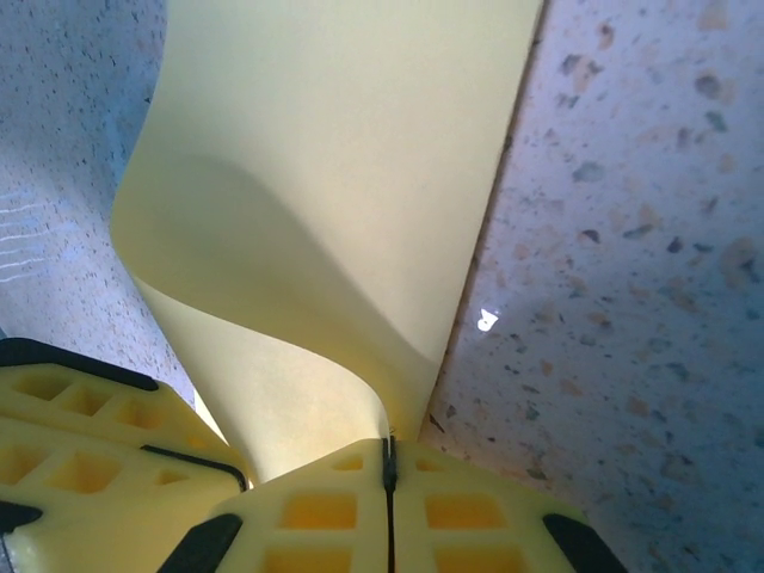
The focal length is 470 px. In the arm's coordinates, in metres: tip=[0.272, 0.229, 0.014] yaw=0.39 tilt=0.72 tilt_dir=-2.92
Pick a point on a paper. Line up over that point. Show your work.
Paper: at (306, 188)
Where the gripper would land: (414, 445)
Gap right in the image ≈ -0.023 m
Gap up in the image ≈ 0.052 m
Image right, in the arm's axes = (cos(yaw), sin(yaw)) = (cos(0.39), sin(0.39)) = (0.925, 0.380)
Image up, in the arm's axes = (-sin(yaw), cos(yaw)) = (-0.380, 0.925)
Move = gap right × image right + gap up × image up = -0.023 × (0.925, 0.380) + 0.052 × (-0.380, 0.925) = (-0.041, 0.039) m
Target = tip + move = (0.272, 0.229) + (-0.041, 0.039) = (0.231, 0.268) m
Distance to move = √((-0.041)² + 0.039²) = 0.057 m
Lined up to begin with (within 0.02 m)? 0.057 ≥ 0.02, so no
